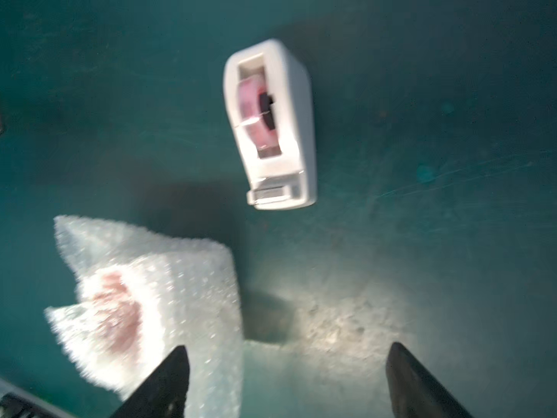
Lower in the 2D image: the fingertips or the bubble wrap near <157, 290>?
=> The fingertips.
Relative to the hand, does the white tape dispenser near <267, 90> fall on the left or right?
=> Left.
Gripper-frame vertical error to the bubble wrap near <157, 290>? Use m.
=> 0.040 meters down.
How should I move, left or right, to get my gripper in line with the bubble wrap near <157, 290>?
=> Left.
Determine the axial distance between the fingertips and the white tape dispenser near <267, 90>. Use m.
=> 0.152 meters.
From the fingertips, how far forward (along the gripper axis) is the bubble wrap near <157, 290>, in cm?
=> 8.8 centimeters.
